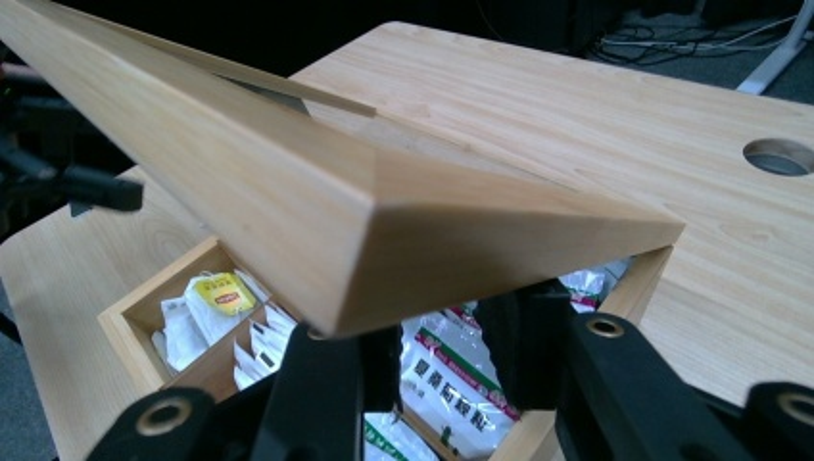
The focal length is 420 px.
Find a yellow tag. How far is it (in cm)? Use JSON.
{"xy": [225, 292], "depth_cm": 25.2}
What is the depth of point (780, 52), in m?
1.46
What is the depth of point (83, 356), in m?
0.32
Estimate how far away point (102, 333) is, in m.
0.33
